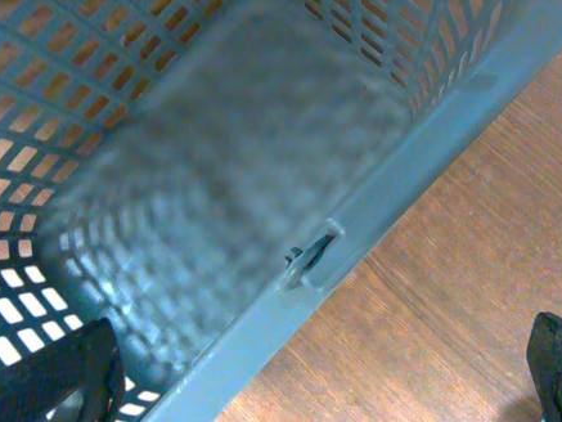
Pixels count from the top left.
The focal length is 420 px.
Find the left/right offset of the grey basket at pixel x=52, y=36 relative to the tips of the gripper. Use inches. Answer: left by 7.5 inches
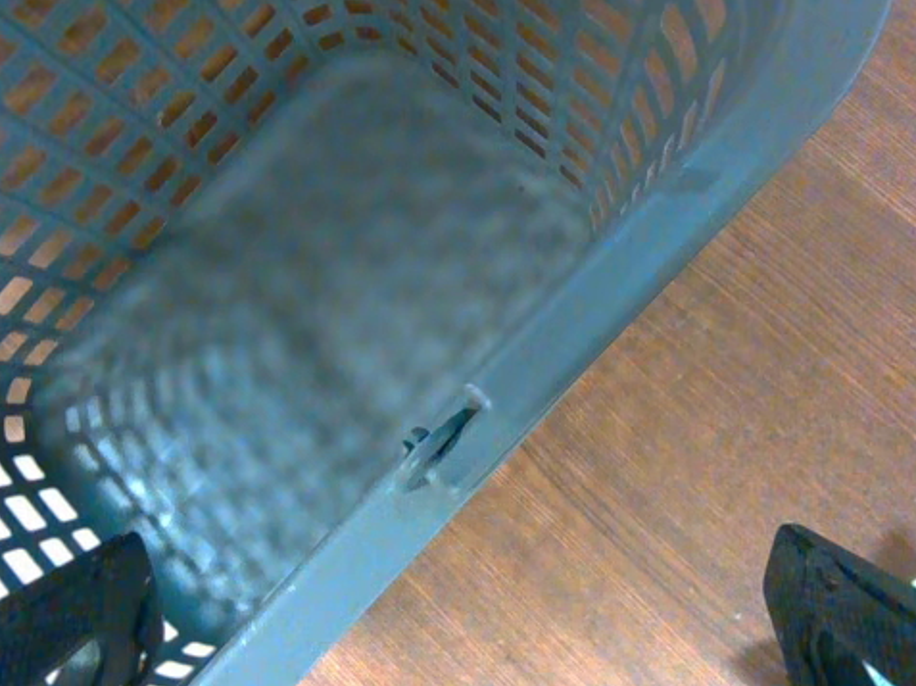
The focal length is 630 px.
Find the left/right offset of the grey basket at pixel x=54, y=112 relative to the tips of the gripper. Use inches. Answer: left by 7.6 inches
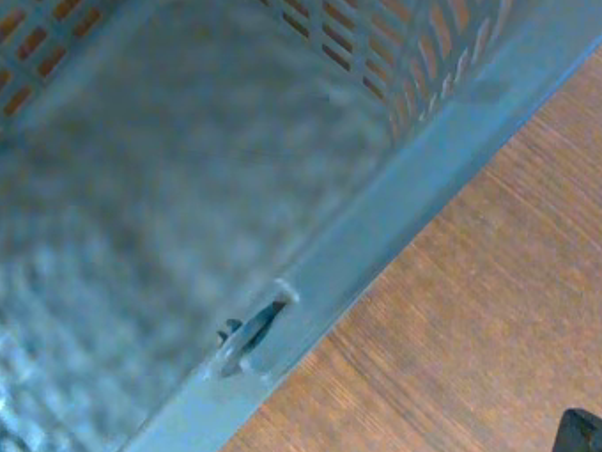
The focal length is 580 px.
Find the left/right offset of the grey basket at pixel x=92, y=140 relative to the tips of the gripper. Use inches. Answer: left by 5.2 inches
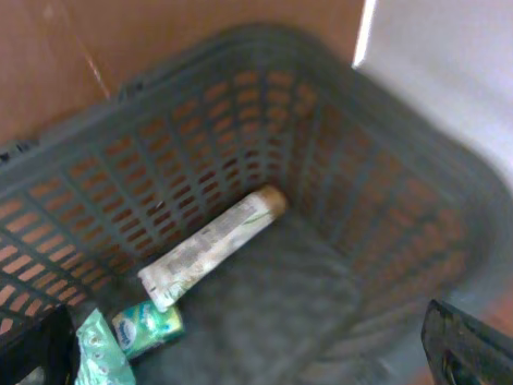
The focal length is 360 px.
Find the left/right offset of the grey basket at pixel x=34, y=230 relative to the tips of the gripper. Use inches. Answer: left by 8.2 inches
